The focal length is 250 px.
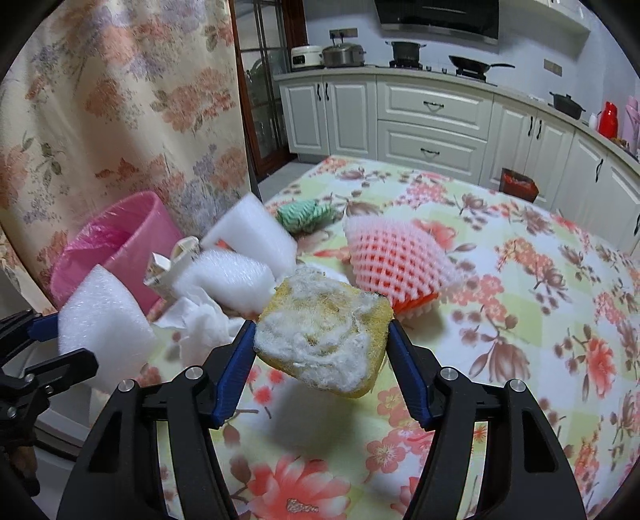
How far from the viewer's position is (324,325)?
0.112m

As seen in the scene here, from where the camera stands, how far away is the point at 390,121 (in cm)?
136.4

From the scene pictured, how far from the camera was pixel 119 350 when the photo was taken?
0.100 metres

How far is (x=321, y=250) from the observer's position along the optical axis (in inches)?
11.34

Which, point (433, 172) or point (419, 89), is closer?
point (419, 89)

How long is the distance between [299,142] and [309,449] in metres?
2.033

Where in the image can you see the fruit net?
(396, 256)

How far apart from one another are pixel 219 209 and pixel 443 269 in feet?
1.861

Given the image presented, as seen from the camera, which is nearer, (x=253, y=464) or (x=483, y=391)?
(x=483, y=391)

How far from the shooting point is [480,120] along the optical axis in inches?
41.54

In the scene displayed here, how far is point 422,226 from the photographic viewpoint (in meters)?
0.301

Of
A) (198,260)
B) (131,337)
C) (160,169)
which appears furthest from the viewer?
(160,169)

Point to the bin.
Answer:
(116, 248)

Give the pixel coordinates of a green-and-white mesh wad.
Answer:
(306, 214)

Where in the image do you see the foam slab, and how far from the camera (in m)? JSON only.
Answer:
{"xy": [252, 236], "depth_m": 0.228}

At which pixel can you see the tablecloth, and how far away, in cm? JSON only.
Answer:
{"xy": [520, 320], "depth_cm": 18.6}

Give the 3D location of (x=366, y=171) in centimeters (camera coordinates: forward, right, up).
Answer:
(42.9, 8.2, 17.2)

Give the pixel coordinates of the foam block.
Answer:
(104, 324)

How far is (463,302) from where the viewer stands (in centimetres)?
21.4

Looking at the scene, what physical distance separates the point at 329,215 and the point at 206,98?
0.449 metres

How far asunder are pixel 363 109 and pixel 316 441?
1.726m

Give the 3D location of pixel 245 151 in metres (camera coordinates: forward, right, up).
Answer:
(0.616, -0.212, 0.316)

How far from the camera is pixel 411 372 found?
8.0 centimetres
